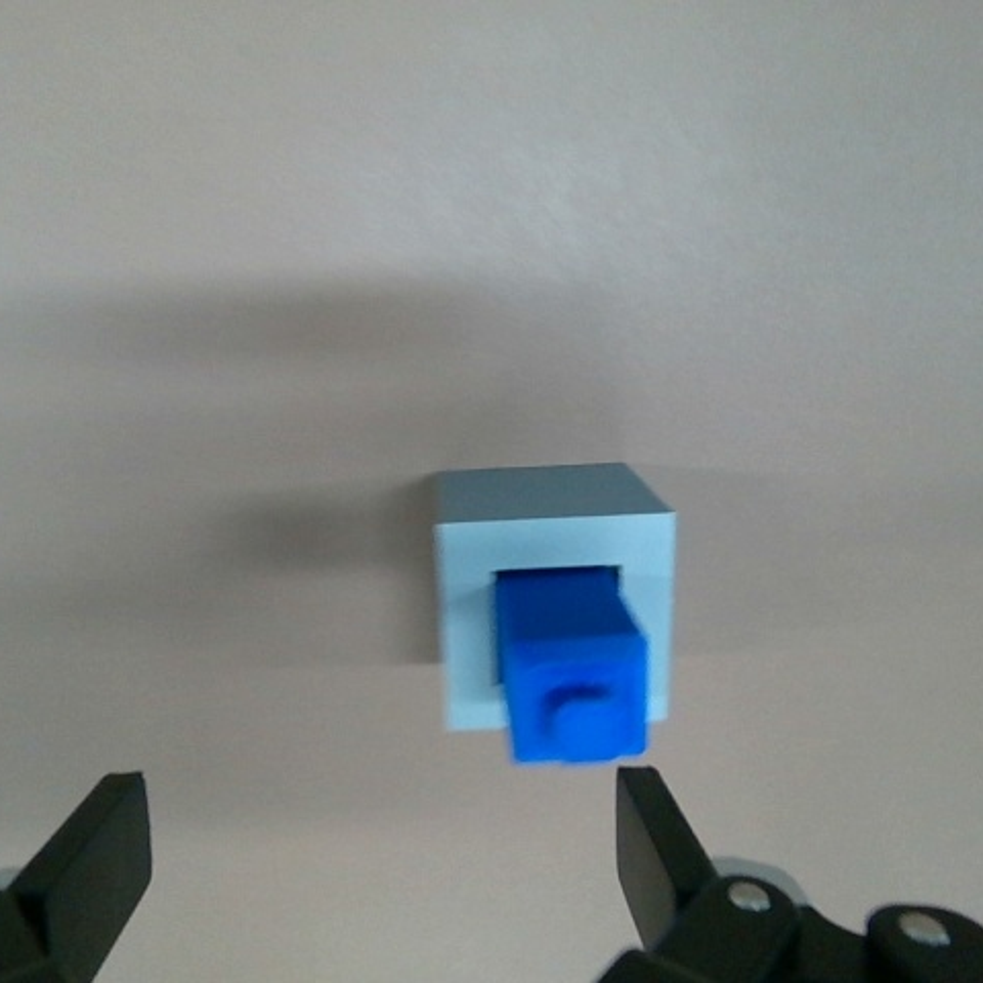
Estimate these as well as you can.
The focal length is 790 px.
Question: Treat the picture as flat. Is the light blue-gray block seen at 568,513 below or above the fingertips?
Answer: above

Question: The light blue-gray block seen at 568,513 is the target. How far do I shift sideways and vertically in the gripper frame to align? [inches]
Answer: right by 2.3 in and up by 1.0 in

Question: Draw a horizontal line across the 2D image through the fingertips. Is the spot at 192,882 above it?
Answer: no

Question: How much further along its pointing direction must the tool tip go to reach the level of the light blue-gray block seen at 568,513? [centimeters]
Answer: 15.6 cm

